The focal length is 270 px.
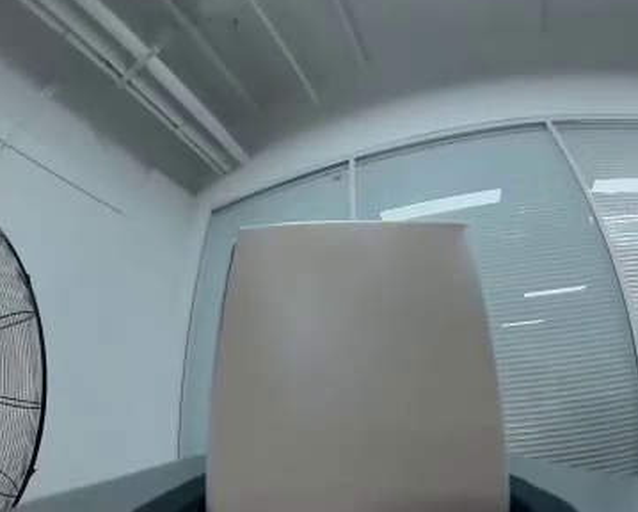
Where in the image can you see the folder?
(358, 432)

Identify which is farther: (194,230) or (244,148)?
(244,148)

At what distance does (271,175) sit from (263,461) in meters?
2.04

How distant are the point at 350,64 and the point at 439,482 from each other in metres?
2.90

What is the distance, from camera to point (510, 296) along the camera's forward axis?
2.946 feet

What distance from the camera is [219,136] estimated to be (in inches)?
77.72

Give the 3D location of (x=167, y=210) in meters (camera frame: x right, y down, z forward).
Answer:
(-1.192, -0.390, 2.065)

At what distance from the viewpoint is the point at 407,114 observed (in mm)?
1657

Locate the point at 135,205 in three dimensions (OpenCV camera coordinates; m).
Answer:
(-1.316, -0.407, 1.819)

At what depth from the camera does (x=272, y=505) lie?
0.06 m

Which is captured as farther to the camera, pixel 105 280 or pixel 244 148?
pixel 244 148

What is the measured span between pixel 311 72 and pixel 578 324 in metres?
2.80

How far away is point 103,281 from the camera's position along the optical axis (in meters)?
1.45

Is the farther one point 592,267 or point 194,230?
point 194,230

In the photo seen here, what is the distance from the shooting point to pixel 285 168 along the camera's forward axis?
1926mm

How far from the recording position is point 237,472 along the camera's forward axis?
0.06 meters

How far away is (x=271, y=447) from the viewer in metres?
0.06

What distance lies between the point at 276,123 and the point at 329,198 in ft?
3.84
